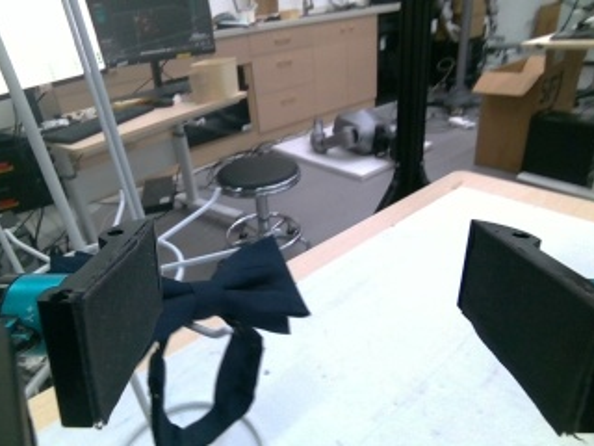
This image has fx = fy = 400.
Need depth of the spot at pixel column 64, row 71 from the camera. It's roughly 1.45 m from the lens.
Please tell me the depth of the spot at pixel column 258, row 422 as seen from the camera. It's 0.36 m away.
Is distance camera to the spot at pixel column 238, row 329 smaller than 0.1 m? no
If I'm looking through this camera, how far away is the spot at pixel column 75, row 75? Looks like 1.49 m.
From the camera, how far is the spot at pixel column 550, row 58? About 2.04 m.
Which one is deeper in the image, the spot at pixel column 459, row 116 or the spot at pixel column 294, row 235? That's the spot at pixel column 459, row 116.
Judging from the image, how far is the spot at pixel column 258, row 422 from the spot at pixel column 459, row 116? Roughly 3.35 m.
